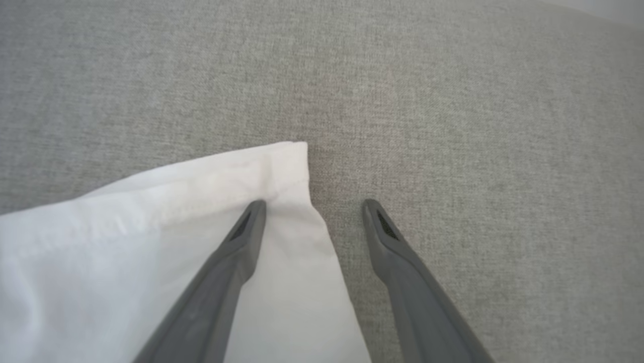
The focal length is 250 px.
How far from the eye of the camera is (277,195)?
0.101 metres

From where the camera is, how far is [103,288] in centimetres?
9.0

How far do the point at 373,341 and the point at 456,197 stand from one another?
0.068 meters

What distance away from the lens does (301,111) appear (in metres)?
0.107

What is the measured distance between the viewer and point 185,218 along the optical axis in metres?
0.096

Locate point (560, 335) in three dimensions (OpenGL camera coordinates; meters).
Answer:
(0.103, -0.058, -0.101)

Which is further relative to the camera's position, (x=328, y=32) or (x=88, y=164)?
(x=328, y=32)

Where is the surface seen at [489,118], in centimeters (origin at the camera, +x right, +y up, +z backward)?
(7.9, 3.9, -11.5)

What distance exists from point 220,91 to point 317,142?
4.7 centimetres

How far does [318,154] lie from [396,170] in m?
0.034

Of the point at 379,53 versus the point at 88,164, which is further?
the point at 379,53

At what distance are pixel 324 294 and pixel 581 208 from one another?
127 millimetres

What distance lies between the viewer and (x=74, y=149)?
3.76 inches

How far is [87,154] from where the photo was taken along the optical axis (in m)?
0.095

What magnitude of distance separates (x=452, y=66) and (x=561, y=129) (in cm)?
6.3

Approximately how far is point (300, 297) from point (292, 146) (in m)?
0.060

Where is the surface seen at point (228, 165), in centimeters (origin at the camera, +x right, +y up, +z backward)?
(-3.9, 1.4, -10.0)

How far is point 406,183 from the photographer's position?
0.343ft

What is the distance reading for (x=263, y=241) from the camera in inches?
3.89

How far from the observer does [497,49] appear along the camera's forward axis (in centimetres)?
12.4
